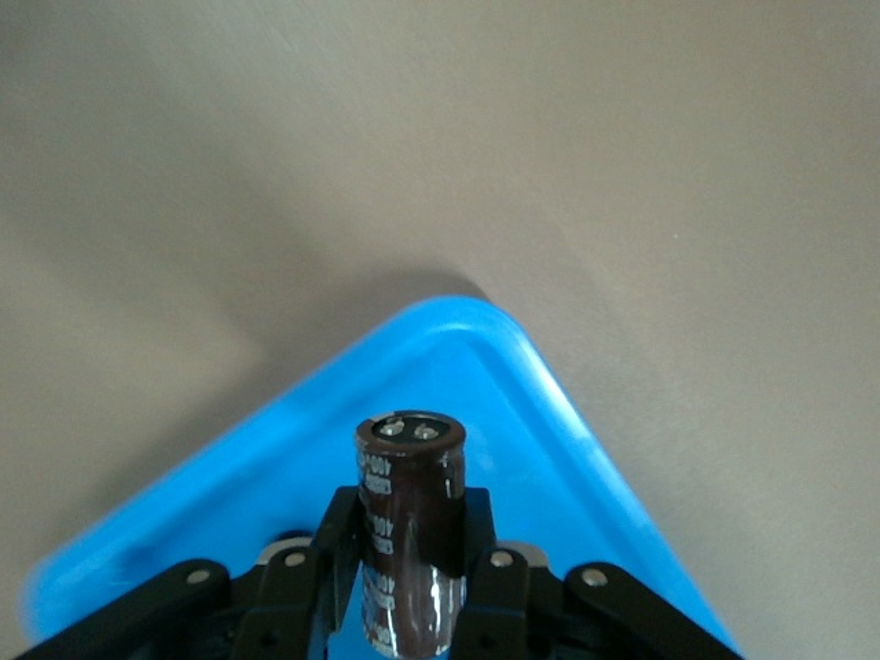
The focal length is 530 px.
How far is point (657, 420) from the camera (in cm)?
26.4
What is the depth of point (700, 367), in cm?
25.9
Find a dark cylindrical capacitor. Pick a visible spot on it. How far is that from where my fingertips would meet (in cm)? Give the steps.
Where the fingertips would meet: at (411, 537), depth ≈ 16.4 cm
Dark cylindrical capacitor: at (410, 459), depth ≈ 12.9 cm
Ahead = object depth − fingertip depth = 12.9 − 16.4 = -3.5 cm
Right of the fingertips ≈ 0.2 cm
Down from the fingertips ≈ -3.2 cm
Straight-line distance = √(ahead² + right² + down²) = √((-3.5)² + 0.2² + (-3.2)²) = 4.7 cm
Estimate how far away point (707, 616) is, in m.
0.252
